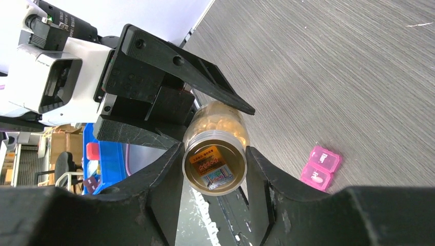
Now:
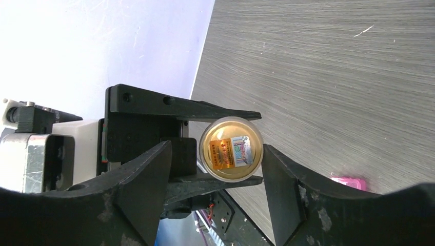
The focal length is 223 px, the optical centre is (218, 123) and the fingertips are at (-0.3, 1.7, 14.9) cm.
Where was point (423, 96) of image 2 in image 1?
[432, 109]
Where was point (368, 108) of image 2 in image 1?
[379, 100]
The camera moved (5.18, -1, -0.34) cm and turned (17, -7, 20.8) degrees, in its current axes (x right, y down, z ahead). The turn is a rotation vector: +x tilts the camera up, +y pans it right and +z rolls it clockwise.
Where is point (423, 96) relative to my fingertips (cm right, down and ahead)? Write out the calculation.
Same point in image 1: (432, 109)
Lens distortion: small
With the camera's turn undone = (432, 109) rotated by (-17, 7, -20.8) degrees = (474, 87)
Shift in x = 474 - 423 = 51 px
Pixels from centre = 474 - 218 = 256 px
Depth = (focal length * move right - pixels from centre * move ahead) / shift = (223 * 5.18 - 256 * (-0.34)) / 51 = (1155.14 - (-87.04)) / 51 = 1242.18 / 51 = 24.4 cm
Right of the camera: about 22.8 cm
Down from the camera: about -3.1 cm
From the fingertips = (right, down, depth) - fingertips = (22.8, -3.1, 24.4) - (-0.3, 1.7, 14.9) = (23.1, -4.8, 9.5) cm
Between the fingers? no
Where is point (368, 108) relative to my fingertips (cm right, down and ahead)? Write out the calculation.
Same point in image 1: (379, 100)
Lens distortion: small
With the camera's turn undone = (379, 100) rotated by (-17, 7, -20.8) degrees = (410, 101)
Shift in x = 410 - 368 = 42 px
Pixels from centre = 410 - 218 = 192 px
Depth = (focal length * move right - pixels from centre * move ahead) / shift = (223 * 5.18 - 192 * (-0.34)) / 42 = (1155.14 - (-65.28)) / 42 = 1220.42 / 42 = 29.1 cm
Right of the camera: about 19.8 cm
Down from the camera: about -2.0 cm
From the fingertips = (right, down, depth) - fingertips = (19.8, -2.0, 29.1) - (-0.3, 1.7, 14.9) = (20.1, -3.7, 14.2) cm
Between the fingers? no
